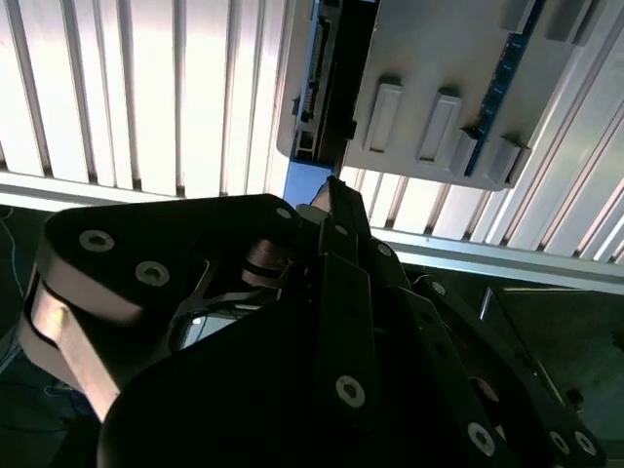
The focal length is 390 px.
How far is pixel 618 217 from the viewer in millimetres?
363

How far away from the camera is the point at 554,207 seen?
35.8 cm

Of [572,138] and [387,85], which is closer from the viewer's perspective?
[387,85]

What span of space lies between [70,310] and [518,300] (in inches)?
57.75

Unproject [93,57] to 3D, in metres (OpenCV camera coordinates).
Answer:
(-0.167, -0.134, 0.293)

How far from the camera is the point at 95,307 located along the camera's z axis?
0.234 ft

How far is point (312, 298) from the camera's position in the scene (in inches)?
3.61

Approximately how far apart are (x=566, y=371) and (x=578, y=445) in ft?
6.09

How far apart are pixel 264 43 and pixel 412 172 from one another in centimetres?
15.9

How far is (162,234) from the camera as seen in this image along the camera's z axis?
3.40 inches

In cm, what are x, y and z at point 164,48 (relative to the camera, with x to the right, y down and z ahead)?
(-11.1, -13.9, 29.0)

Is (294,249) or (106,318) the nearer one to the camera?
(106,318)

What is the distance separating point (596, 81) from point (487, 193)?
11.7 centimetres

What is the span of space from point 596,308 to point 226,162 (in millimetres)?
1545

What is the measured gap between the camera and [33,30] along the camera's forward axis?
0.930ft

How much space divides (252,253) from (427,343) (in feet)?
0.17

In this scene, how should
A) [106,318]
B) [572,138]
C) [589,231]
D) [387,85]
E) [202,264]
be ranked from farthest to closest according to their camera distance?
1. [589,231]
2. [572,138]
3. [387,85]
4. [202,264]
5. [106,318]

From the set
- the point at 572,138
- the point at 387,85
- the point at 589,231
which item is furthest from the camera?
the point at 589,231

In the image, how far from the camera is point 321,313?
0.08 metres

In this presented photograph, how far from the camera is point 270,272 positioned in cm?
11.3

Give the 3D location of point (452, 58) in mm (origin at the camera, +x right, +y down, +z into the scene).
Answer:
(106, -128, 284)

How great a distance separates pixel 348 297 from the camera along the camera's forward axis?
0.09 meters

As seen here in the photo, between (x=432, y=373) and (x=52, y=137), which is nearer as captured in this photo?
(x=432, y=373)
